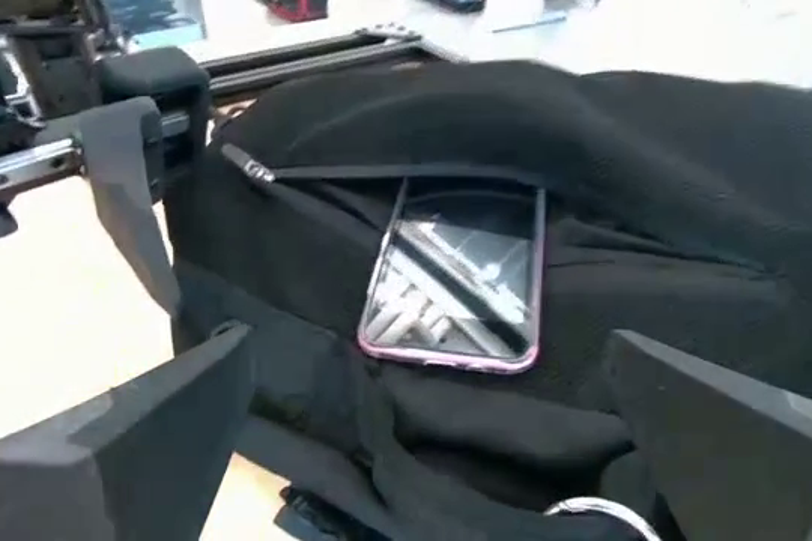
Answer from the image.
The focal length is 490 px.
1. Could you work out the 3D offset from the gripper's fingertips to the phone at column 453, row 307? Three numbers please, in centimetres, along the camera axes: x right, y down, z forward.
1.9, -0.3, 11.1
